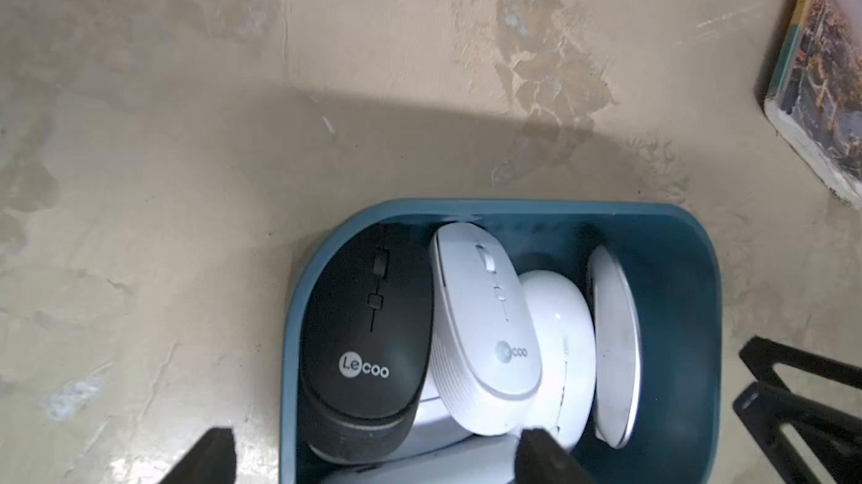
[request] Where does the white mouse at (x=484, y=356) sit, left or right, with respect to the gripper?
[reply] right
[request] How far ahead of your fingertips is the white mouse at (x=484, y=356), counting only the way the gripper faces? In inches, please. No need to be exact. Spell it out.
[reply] three inches
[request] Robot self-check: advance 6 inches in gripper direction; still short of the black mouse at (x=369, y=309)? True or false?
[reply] false
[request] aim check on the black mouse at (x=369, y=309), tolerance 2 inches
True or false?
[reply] true
